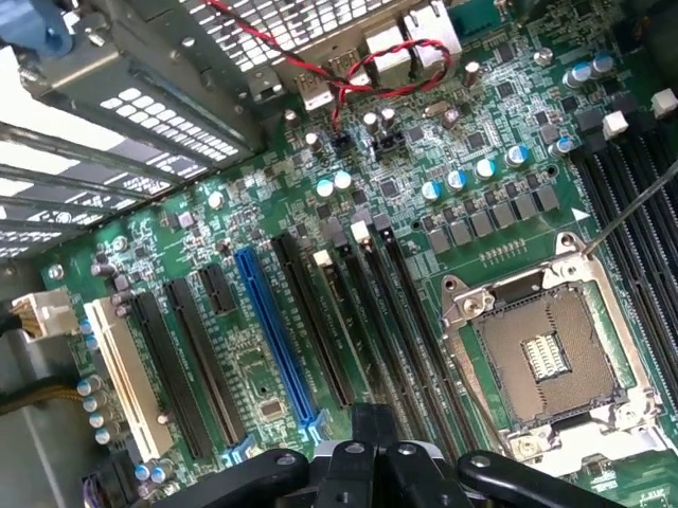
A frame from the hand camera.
Q: Let me know the depth of the cpu socket at (x=546, y=350). (in millimetres) No need to be exact.
A: 195 millimetres
Q: Checking: how far is the spot at pixel (x=29, y=220) from my camera right now? (in millimetres) No need to be exact.
A: 183 millimetres
Q: In this picture, how far from the camera is the spot at pixel (x=673, y=260)? (in millimetres) No need to be exact.
A: 183 millimetres
